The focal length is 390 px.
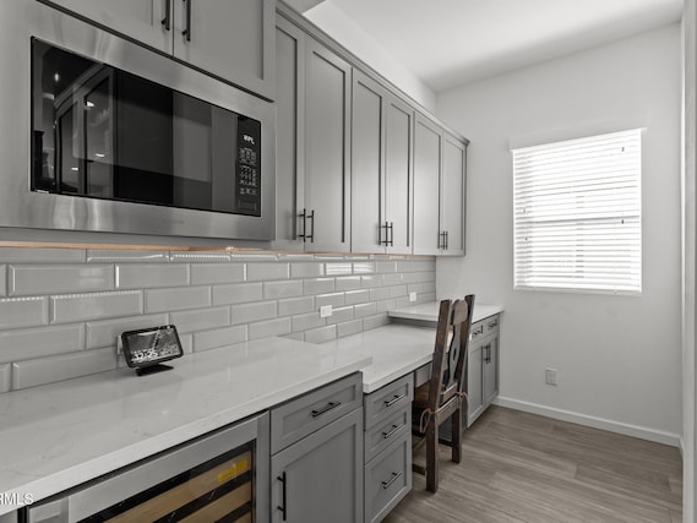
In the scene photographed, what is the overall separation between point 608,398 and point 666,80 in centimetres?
238

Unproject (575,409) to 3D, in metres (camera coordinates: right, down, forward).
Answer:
(1.83, 1.20, 3.22)

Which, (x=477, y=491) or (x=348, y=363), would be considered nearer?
(x=348, y=363)

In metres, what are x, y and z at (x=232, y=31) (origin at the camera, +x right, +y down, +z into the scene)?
(-0.40, -0.79, 1.33)

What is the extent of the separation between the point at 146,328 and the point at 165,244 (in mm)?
469

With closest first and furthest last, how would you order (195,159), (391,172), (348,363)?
(195,159) → (348,363) → (391,172)

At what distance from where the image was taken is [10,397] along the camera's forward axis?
3.66 ft

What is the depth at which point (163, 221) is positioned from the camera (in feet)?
3.72

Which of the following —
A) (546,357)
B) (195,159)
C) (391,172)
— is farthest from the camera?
(546,357)

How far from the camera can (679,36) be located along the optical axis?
2.81 meters

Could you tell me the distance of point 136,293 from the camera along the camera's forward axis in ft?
4.84

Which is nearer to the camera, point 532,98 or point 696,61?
point 696,61

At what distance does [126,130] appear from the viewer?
1.05 metres

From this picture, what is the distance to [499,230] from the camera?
3.56 metres

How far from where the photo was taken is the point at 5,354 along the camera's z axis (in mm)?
1148

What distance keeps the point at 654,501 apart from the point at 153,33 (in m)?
3.21

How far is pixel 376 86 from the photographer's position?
7.68ft

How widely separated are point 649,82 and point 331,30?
234 centimetres

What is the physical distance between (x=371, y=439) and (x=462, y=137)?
2.79 metres

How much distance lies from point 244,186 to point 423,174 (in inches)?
72.7

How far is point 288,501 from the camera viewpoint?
4.18 ft

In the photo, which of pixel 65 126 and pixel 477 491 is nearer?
pixel 65 126

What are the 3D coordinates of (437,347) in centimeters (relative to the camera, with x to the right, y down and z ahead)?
(47, 46, 210)
